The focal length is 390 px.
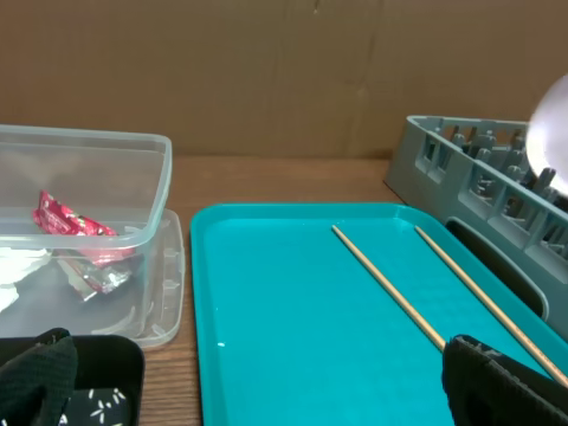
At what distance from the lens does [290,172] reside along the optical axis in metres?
0.595

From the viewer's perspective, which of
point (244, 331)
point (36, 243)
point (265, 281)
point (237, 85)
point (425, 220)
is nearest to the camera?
point (36, 243)

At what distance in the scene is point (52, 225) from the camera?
1.143ft

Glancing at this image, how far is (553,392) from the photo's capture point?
67 mm

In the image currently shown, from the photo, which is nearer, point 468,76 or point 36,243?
point 36,243

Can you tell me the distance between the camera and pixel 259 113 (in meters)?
0.597

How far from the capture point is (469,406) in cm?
8.7

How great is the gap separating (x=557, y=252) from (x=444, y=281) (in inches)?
4.00

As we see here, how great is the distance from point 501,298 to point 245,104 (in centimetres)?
42.0

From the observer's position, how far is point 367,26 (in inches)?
22.41

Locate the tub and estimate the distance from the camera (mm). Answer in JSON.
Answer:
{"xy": [25, 166], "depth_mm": 362}

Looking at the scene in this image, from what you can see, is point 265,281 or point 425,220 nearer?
point 265,281

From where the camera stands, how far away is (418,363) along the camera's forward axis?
0.999 ft

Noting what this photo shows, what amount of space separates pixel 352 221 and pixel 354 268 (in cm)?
9.3

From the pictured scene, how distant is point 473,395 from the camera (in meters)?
0.085

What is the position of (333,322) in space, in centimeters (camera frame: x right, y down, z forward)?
(4.2, 9.4, 33.2)

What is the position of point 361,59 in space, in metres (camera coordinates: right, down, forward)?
(0.117, -0.234, 0.592)

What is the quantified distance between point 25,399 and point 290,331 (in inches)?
10.08

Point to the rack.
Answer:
(475, 154)
